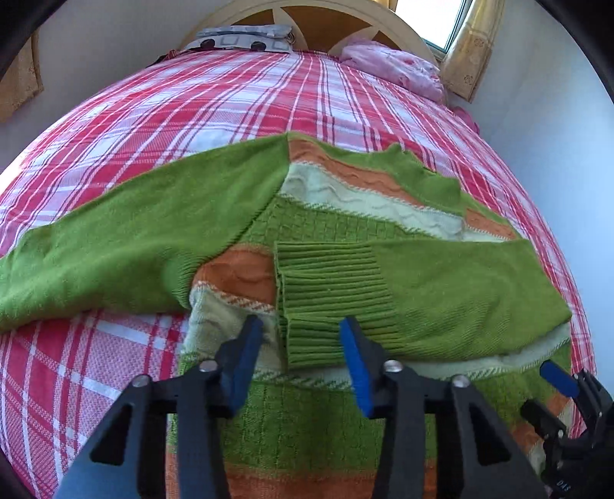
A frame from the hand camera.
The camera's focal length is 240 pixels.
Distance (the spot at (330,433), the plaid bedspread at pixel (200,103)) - 39.9 cm
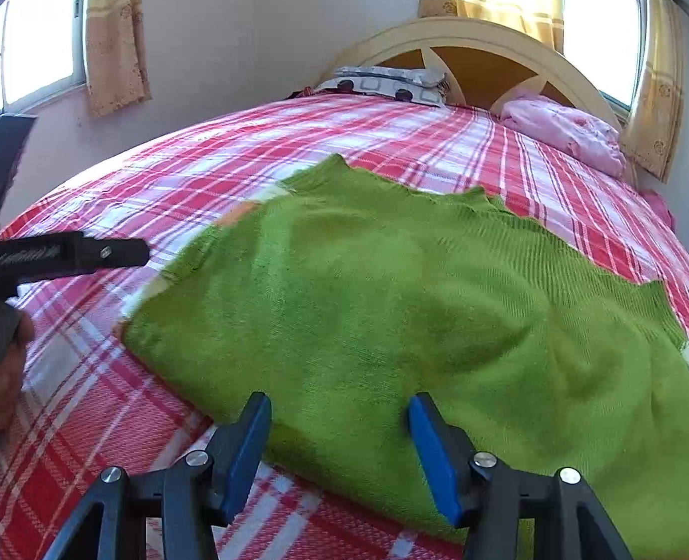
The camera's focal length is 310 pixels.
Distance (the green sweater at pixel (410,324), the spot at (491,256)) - 10.0 cm
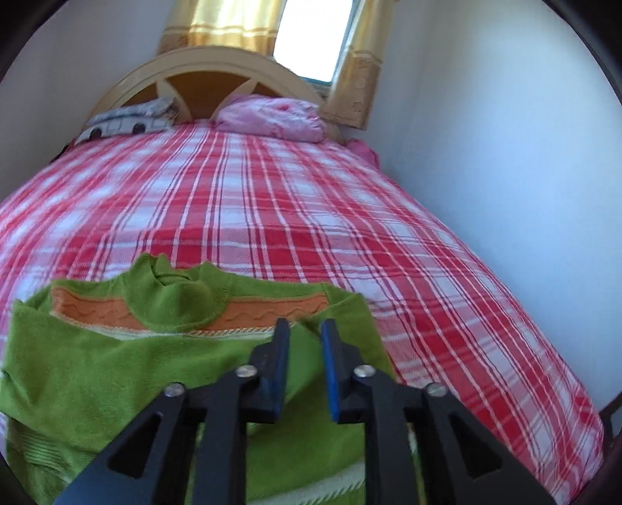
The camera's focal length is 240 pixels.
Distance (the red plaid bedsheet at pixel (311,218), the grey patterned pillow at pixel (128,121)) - 120.8 cm
